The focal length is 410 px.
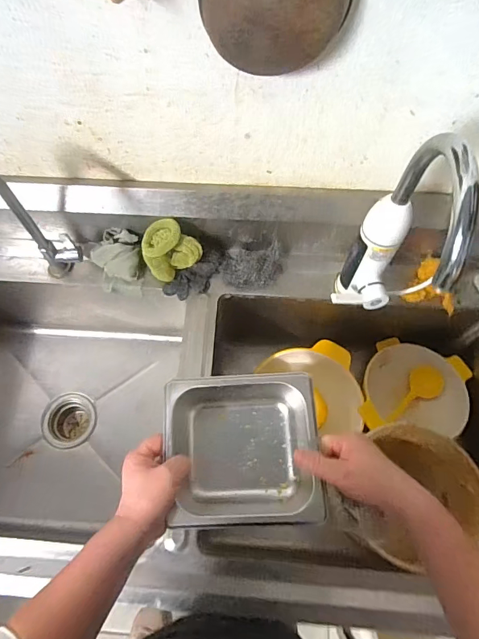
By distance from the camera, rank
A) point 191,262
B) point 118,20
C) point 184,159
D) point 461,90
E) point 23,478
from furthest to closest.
point 23,478 > point 191,262 > point 184,159 > point 461,90 > point 118,20

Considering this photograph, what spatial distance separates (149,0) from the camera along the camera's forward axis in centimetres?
42.8

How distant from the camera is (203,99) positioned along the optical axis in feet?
1.729

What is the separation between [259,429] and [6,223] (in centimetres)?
63.5

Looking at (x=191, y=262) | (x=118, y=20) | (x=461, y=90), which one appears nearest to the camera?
(x=118, y=20)

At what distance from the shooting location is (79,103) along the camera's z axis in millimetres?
540

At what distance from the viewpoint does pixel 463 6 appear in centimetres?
43.5

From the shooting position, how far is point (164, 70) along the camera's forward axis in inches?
19.57

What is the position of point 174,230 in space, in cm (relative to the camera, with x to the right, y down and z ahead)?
(-11.0, -15.1, 68.1)

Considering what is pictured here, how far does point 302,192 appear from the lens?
2.172ft

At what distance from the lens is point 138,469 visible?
1.427 feet

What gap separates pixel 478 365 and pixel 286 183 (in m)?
0.521

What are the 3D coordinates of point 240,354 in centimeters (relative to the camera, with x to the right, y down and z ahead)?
(0.2, 7.7, 90.0)

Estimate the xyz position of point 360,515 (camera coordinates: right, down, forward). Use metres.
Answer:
(0.121, 0.198, 0.424)

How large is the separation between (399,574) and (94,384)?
25.82 inches

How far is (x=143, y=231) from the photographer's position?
0.715 m

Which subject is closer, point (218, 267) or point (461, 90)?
point (461, 90)

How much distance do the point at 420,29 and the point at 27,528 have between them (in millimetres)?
1002

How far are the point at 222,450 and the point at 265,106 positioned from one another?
45.3 centimetres

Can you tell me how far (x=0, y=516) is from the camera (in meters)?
0.766

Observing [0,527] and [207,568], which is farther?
[0,527]

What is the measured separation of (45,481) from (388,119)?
0.869 m

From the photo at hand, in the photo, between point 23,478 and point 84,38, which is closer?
point 84,38
